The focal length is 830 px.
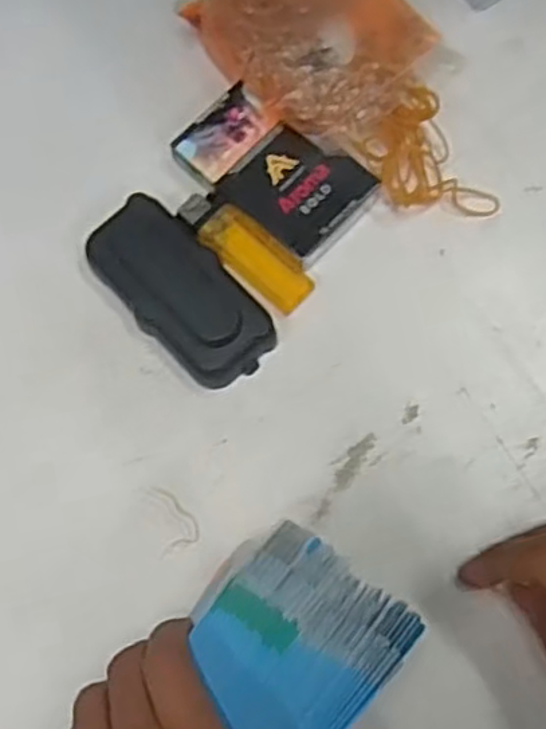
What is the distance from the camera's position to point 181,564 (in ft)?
1.322

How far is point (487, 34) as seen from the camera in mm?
470

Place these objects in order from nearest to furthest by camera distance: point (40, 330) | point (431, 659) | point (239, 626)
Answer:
1. point (239, 626)
2. point (431, 659)
3. point (40, 330)

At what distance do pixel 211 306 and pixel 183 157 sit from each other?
0.088 meters

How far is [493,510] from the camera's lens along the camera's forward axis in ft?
1.324

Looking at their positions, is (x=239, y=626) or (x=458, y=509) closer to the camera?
(x=239, y=626)

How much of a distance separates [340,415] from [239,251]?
0.331ft

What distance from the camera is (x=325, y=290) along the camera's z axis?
1.434 feet

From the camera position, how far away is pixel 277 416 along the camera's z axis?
42.2 centimetres

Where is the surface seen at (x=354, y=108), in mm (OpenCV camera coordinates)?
(43, -133, 437)

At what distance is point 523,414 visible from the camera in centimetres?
41.7

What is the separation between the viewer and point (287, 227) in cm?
43.2

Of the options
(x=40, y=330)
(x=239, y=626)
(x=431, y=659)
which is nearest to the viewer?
(x=239, y=626)

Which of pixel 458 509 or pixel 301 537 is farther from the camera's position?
pixel 458 509

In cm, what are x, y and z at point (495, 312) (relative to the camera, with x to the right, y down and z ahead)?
(11.6, -2.7, 43.3)

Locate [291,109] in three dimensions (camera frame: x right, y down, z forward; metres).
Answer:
(0.010, -0.133, 0.439)

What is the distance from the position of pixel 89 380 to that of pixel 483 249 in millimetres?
220

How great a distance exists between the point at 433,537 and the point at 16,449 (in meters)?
0.216

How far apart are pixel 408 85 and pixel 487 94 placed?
0.054 m

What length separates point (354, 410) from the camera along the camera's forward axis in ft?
1.381

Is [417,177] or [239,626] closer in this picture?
[239,626]

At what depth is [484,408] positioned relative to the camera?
41.9cm

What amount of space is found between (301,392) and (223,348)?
0.154 ft
